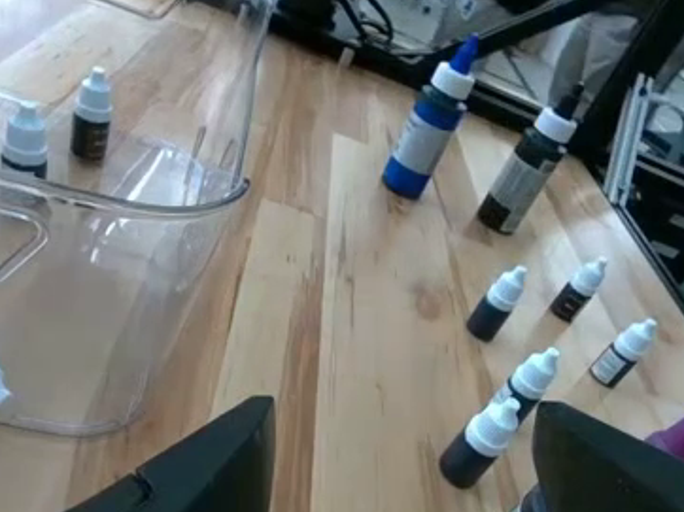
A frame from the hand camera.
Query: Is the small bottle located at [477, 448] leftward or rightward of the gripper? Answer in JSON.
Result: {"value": "right"}
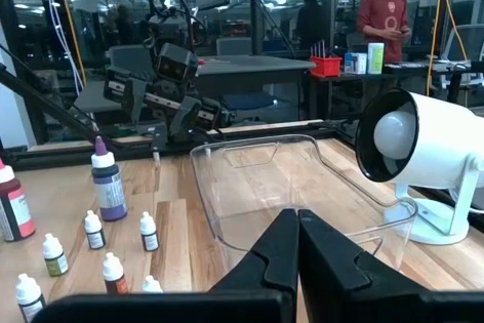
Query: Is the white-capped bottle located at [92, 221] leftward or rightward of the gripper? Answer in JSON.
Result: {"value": "left"}
